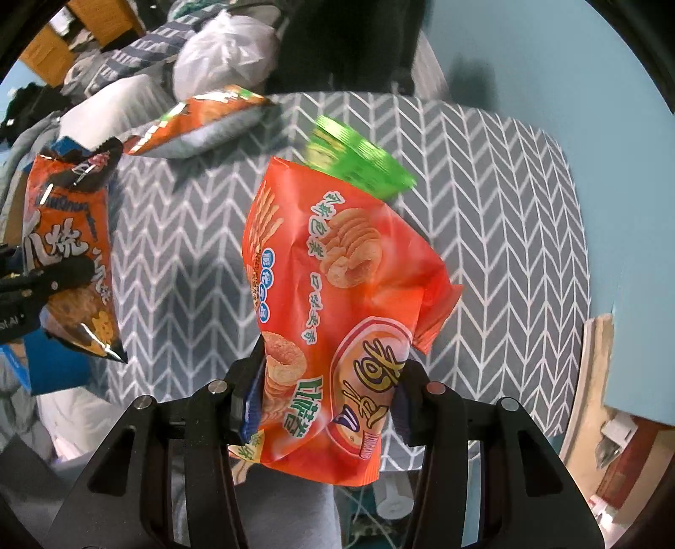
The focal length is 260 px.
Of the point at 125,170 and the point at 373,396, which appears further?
the point at 125,170

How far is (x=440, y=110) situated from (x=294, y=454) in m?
0.356

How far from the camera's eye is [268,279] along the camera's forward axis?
0.085 metres

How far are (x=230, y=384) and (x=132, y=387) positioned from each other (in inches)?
10.96

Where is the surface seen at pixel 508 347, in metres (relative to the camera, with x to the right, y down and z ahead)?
(0.189, 0.076, 0.216)

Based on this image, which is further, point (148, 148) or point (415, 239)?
point (148, 148)

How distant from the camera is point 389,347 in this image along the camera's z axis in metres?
0.085

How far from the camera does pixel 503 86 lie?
300mm

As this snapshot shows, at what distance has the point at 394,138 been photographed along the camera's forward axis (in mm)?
252

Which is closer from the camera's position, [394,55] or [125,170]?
[125,170]

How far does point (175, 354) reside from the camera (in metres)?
0.237

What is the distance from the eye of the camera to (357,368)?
0.283ft

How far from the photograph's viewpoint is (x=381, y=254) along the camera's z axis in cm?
8.4

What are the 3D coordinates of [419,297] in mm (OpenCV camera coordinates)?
(33, 8, 88)

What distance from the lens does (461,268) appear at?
0.755ft

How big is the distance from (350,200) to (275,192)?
0.085 ft

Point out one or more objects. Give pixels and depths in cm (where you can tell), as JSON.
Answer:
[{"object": "blue wall", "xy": [548, 63]}, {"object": "red-orange potato chip bag", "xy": [333, 312], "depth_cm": 8.5}]

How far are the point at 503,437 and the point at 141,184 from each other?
0.404 meters
